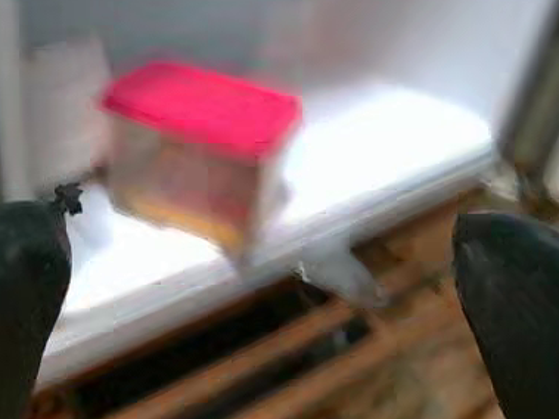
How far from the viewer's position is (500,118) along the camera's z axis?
0.456m

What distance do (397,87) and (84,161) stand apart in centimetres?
28.7

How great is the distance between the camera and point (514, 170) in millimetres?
469

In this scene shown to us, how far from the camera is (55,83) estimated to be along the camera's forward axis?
0.284 meters

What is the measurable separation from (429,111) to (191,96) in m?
0.243

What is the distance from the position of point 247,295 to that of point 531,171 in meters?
0.250

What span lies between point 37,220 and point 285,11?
1.534 ft

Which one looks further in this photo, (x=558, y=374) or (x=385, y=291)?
(x=385, y=291)

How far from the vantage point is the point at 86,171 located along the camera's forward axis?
314 millimetres

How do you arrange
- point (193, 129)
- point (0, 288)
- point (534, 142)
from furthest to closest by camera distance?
point (534, 142)
point (193, 129)
point (0, 288)

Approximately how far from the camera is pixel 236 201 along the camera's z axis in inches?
11.53

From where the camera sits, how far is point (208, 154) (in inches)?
10.99

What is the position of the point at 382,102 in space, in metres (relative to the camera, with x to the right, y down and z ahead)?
(0.081, -0.085, 0.478)

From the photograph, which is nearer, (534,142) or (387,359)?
(387,359)

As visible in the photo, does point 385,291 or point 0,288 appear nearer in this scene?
point 0,288

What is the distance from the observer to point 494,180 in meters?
0.470

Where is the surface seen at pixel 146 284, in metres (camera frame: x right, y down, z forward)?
(-0.063, 0.035, 0.279)

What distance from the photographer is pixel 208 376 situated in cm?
29.1

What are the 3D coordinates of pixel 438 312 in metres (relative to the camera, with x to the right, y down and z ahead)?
(0.092, 0.059, 0.364)

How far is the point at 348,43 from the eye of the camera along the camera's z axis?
52.7 cm

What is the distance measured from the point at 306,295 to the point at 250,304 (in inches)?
1.37

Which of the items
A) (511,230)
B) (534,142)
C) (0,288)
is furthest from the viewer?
(534,142)

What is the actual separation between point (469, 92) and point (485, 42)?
0.039 meters
